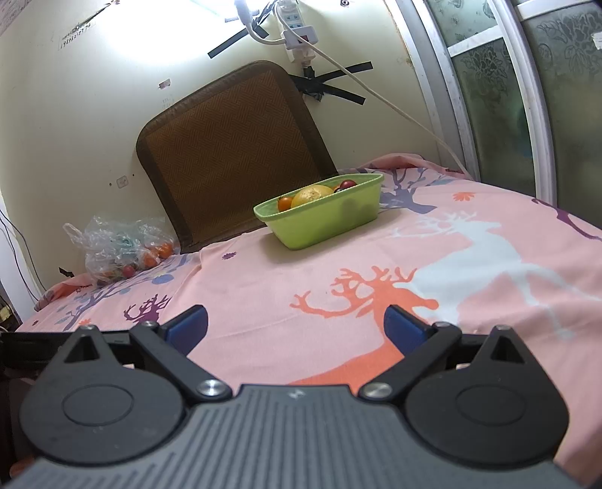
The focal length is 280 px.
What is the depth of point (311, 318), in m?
0.21
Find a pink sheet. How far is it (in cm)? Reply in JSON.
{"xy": [477, 257], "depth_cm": 19.6}
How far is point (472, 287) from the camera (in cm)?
16.9
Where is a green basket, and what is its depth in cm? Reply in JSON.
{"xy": [301, 226], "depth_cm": 33.8}
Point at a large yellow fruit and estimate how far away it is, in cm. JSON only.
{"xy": [316, 189], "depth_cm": 36.9}
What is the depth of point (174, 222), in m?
0.63
